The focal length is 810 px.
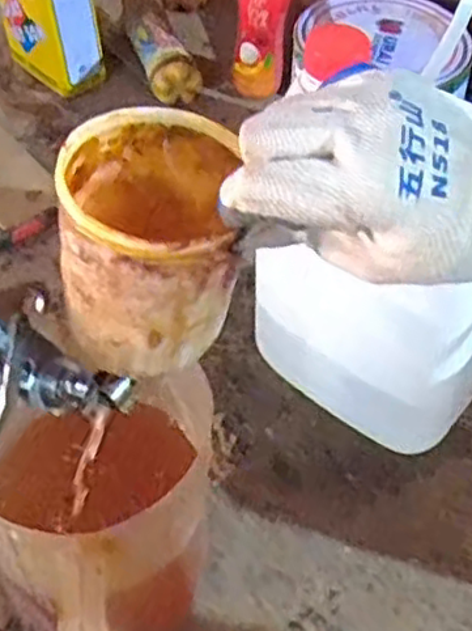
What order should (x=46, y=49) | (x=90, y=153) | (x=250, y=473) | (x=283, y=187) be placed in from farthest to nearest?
(x=46, y=49) → (x=250, y=473) → (x=90, y=153) → (x=283, y=187)

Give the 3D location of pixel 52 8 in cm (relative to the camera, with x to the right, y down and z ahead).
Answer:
(-19.8, -33.2, 85.7)

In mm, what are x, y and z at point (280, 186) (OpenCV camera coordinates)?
(16, -46, 280)

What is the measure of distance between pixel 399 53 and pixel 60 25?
0.397 m

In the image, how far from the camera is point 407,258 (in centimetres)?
30.3

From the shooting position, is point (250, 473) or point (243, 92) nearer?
point (250, 473)

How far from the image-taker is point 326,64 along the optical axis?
1.609ft

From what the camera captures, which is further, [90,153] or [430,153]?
[90,153]

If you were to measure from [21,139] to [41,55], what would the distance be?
0.360ft

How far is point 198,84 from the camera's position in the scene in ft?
3.050

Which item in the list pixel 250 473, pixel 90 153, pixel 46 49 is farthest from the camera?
pixel 46 49

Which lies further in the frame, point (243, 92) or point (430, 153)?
point (243, 92)

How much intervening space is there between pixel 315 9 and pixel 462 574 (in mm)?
502

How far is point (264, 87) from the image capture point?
93.3cm

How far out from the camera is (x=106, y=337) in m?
0.359

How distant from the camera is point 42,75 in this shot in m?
0.969

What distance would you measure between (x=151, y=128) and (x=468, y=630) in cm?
41.9

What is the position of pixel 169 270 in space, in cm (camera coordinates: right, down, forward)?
(-2.6, -1.8, 31.7)

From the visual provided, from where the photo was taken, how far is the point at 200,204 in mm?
392

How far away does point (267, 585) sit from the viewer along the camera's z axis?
600mm

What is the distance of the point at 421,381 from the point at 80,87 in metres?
0.594

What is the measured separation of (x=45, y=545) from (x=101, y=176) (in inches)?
7.02

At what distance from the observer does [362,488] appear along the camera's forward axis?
645 mm
